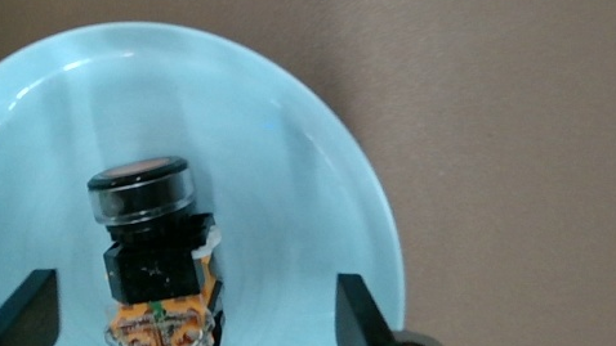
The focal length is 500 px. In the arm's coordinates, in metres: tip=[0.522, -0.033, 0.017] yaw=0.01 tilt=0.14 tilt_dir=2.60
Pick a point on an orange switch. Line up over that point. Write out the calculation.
Orange switch: at (152, 265)
Where the gripper would land: (202, 287)
Offset right in the image ≈ -0.015 m
Offset up in the image ≈ 0.008 m
Image right, in the arm's axes = (cos(yaw), sin(yaw)) = (cos(0.01), sin(0.01)) = (1.000, 0.010)
Image up, in the arm's axes = (-sin(yaw), cos(yaw)) = (-0.010, 1.000)
Move = offset right · image right + offset up · image up = -0.015 · (1.000, 0.010) + 0.008 · (-0.010, 1.000) = (-0.015, 0.008) m
Goal = tip + move = (0.522, -0.033) + (-0.015, 0.008) = (0.507, -0.025) m
Distance to move = √((-0.015)² + 0.008²) = 0.017 m
Lined up before the move (within 0.02 m)? 0.017 < 0.02, so yes
